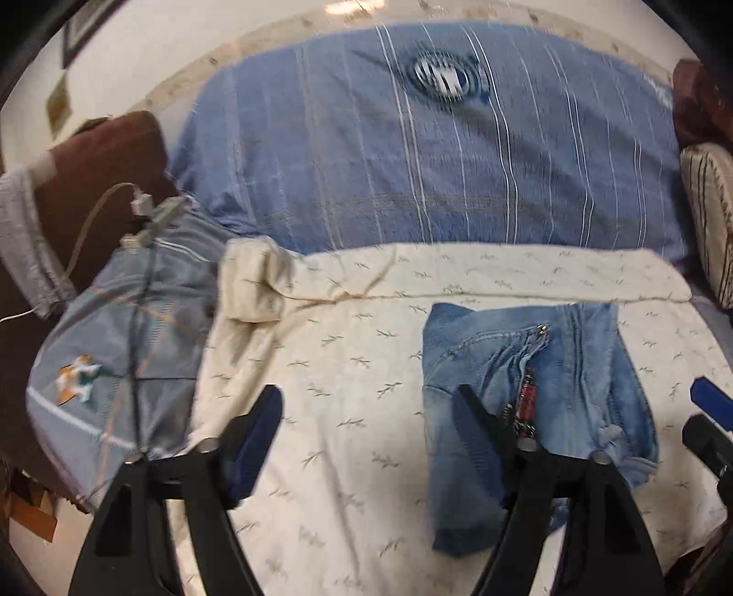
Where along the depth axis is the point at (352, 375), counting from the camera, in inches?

It's 12 inches away.

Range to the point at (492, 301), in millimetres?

I'd say 340 millimetres.

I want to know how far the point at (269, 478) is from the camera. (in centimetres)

Somewhere near 22 centimetres.

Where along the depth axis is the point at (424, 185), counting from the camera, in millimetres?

Estimated at 402 millimetres.

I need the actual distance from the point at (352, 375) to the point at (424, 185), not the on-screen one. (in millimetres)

Roughly 307 millimetres.

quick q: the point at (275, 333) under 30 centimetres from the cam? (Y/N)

N

